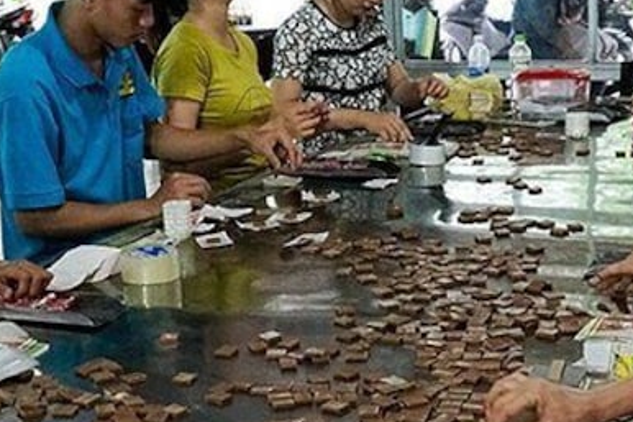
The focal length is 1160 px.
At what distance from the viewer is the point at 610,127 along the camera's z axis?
4.43m

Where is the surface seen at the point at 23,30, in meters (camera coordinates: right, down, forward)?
(-2.98, -1.83, 12.25)

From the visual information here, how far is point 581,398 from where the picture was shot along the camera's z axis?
1.64m

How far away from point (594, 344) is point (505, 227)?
0.99 meters

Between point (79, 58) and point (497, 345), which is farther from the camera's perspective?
point (79, 58)

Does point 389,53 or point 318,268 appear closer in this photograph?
point 318,268

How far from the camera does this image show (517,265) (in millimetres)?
2597

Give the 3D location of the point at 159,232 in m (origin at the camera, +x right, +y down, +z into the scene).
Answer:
(-0.39, 0.05, 2.94)

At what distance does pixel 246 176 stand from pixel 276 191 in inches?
10.5

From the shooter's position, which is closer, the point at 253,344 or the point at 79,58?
the point at 253,344

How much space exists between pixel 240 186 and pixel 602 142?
1393mm

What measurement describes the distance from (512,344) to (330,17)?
8.63ft

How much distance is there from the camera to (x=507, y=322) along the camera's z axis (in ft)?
7.29

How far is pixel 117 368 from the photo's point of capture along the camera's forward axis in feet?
6.78

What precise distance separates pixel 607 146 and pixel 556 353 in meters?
2.11

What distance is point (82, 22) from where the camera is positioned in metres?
3.12

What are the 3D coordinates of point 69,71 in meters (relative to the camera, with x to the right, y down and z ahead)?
(-0.65, -0.37, 3.15)

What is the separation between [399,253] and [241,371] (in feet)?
2.63

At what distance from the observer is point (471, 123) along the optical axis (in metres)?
4.56

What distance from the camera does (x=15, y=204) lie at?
118 inches

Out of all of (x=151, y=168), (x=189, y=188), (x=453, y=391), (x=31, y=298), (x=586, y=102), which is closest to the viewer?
(x=453, y=391)

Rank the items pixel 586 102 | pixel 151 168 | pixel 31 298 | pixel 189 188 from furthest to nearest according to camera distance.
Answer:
pixel 586 102 > pixel 151 168 > pixel 189 188 > pixel 31 298

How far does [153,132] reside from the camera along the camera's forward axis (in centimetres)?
375
